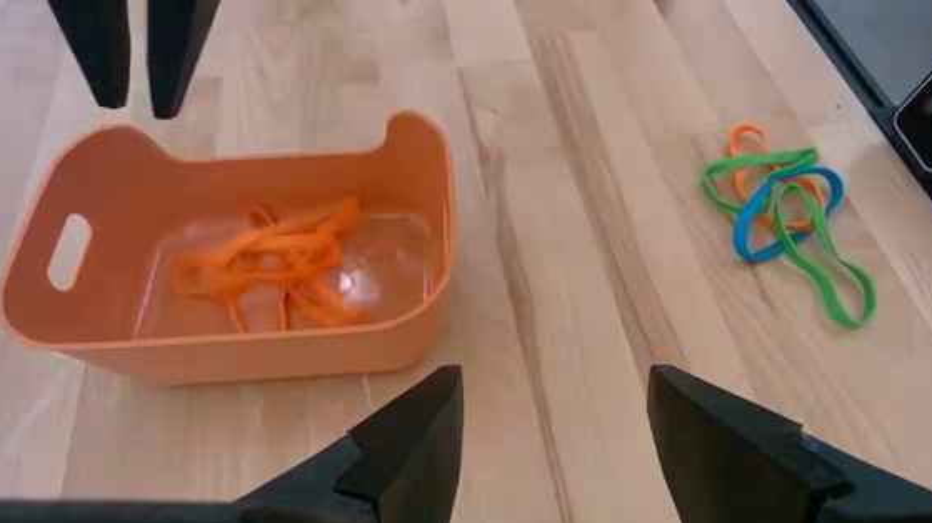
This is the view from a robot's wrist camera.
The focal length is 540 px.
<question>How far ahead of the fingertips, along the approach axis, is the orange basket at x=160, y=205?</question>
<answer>Looks like 14.6 centimeters.</answer>
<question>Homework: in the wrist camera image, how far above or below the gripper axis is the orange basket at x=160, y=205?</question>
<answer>1.5 centimeters up relative to the gripper axis.</answer>
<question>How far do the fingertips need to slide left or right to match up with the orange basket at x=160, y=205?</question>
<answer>Should be 16.8 centimeters left.</answer>
